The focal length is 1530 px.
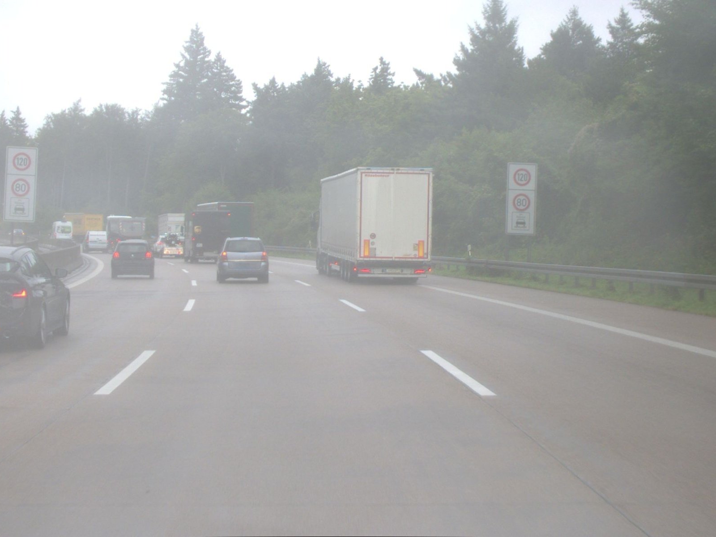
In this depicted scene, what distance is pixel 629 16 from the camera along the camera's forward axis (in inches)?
2404

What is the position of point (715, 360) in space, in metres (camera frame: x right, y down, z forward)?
(4.60, 1.17, 19.84)

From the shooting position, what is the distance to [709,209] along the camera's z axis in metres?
49.2

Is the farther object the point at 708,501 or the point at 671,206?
the point at 671,206

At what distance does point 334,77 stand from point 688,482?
41518 mm

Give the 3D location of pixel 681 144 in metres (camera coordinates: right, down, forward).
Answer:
(11.05, -4.20, 52.54)

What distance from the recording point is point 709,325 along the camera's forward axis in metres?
28.2

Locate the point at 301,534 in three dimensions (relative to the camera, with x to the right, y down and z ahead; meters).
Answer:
(-0.30, 1.39, 8.10)

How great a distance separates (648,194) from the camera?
2043 inches

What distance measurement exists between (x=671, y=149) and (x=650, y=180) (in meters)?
1.40

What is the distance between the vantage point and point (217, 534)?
8.06 m

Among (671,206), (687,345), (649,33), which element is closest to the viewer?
(687,345)

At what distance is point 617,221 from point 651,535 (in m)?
54.9

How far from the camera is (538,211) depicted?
62.3 m

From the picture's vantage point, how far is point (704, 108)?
48.6 meters

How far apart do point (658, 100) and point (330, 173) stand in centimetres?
1753

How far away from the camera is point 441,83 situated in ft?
204

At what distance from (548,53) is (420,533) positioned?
55.2 meters

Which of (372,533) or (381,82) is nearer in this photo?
(372,533)

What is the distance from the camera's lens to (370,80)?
5081 centimetres

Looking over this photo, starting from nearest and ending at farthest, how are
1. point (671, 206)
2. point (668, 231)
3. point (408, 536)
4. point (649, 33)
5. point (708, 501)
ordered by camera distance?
point (408, 536), point (708, 501), point (649, 33), point (671, 206), point (668, 231)

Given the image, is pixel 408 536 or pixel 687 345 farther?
pixel 687 345

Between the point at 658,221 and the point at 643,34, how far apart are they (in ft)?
37.0
